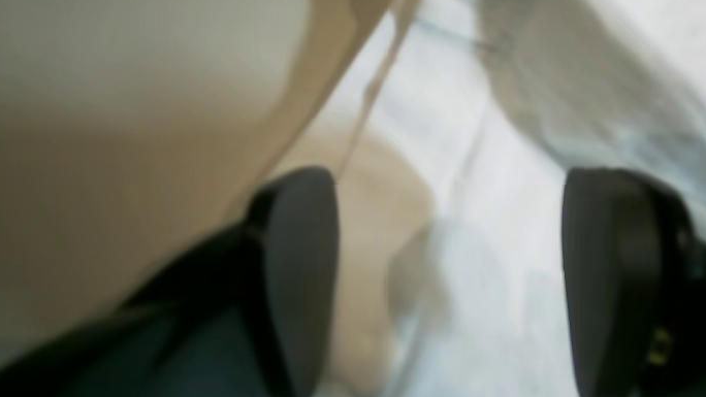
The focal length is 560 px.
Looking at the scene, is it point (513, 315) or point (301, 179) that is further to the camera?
point (513, 315)

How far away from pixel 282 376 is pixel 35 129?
0.370 feet

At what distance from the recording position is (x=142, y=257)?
0.509ft

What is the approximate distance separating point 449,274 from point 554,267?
1.21 inches

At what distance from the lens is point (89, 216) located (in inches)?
6.25

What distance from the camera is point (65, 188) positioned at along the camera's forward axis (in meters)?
0.161

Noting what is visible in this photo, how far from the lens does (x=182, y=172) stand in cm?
16.3

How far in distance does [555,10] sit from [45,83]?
150mm

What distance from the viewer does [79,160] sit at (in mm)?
164

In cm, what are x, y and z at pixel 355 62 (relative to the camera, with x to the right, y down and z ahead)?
(0.2, -4.0, 17.3)

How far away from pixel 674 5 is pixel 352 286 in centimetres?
14.5

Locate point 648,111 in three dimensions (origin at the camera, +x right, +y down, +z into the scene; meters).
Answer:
(0.092, -0.028, 0.164)

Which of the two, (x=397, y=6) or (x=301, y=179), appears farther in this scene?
(x=397, y=6)

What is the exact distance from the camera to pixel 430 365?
144 millimetres

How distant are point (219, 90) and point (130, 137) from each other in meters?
0.026

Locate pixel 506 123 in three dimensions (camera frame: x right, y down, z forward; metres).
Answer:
(0.047, -0.023, 0.166)

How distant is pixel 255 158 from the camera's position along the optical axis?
0.164 metres

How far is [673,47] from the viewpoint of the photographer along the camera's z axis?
0.571 feet

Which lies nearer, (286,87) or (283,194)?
(283,194)

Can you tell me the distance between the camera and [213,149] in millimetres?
165

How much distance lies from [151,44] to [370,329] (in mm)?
102
